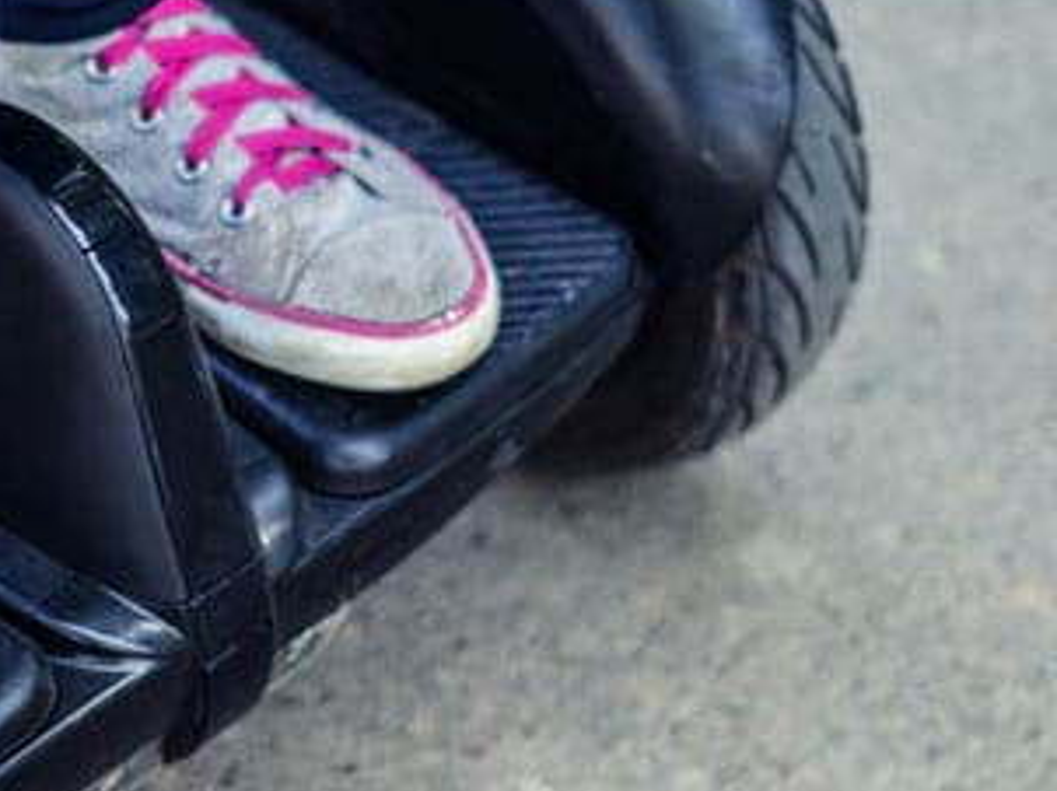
0.23 meters: is the black rubber foot mat located at x=533, y=292 wider than that?
a. No
b. Yes
-> a.
What's the camera depth reading for the black rubber foot mat located at x=533, y=292?
a. 3.03 meters
b. 1.48 meters
c. 6.21 meters
-> b.
How far away does the black wheel located at x=750, y=292 sit from the point where this was shot?
a. 0.90 meters
b. 2.56 meters
c. 1.52 meters
-> c.
How far is the black rubber foot mat located at x=533, y=292 located from the black wheel located at x=750, y=292?
a. 0.03 meters
b. 0.09 meters
c. 0.05 meters
-> b.
